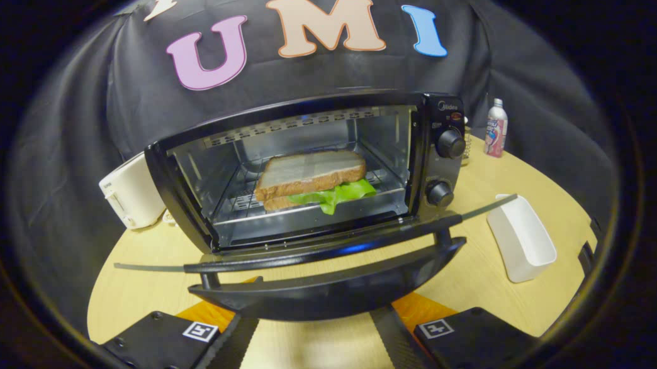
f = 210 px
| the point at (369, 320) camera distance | 6.2 inches. |
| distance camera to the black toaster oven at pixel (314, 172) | 8.5 inches. |
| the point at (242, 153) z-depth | 14.6 inches. |
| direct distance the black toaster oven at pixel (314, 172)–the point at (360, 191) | 2.1 inches. |
